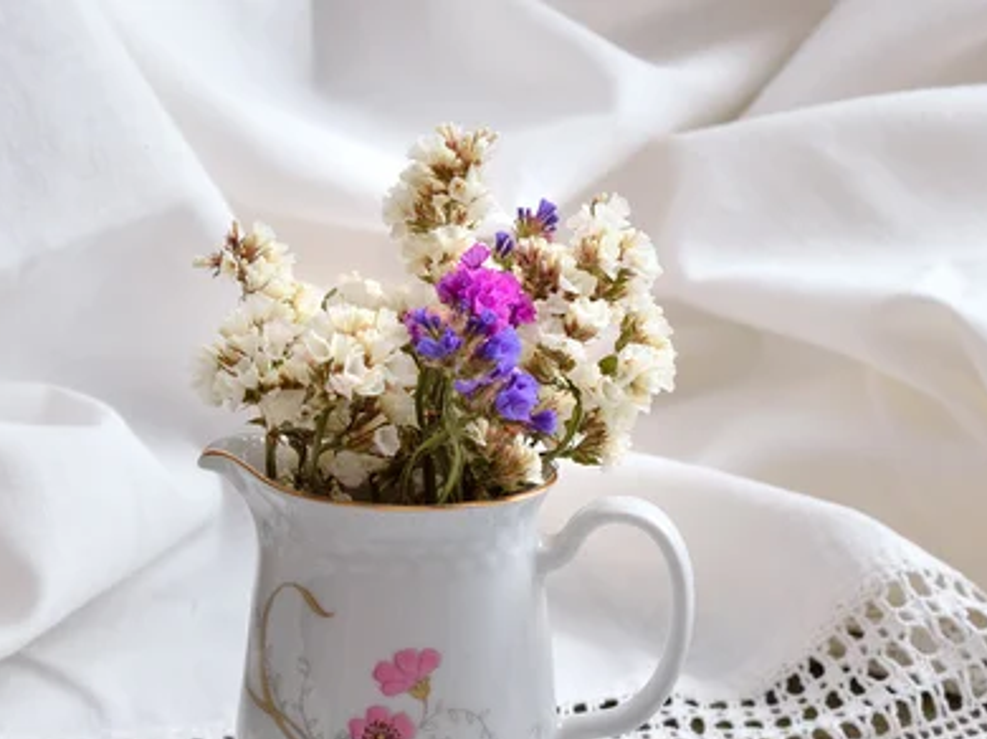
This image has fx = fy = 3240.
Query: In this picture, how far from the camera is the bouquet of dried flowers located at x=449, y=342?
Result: Seen from the camera, the bouquet of dried flowers located at x=449, y=342 lies at a depth of 72.9cm.
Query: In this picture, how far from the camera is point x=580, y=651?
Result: Seen from the camera, point x=580, y=651 lies at a depth of 96.7cm.
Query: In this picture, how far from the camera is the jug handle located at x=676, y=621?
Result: Seen from the camera, the jug handle located at x=676, y=621 lies at a depth of 79.9cm.
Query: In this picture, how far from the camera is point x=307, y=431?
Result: Seen from the camera, point x=307, y=431 lies at a depth of 76.4cm.
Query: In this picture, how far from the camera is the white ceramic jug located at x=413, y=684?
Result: Seen from the camera, the white ceramic jug located at x=413, y=684 lies at a depth of 77.1cm.
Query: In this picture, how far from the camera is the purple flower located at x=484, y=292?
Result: Seen from the camera, the purple flower located at x=484, y=292 lies at a depth of 73.4cm.
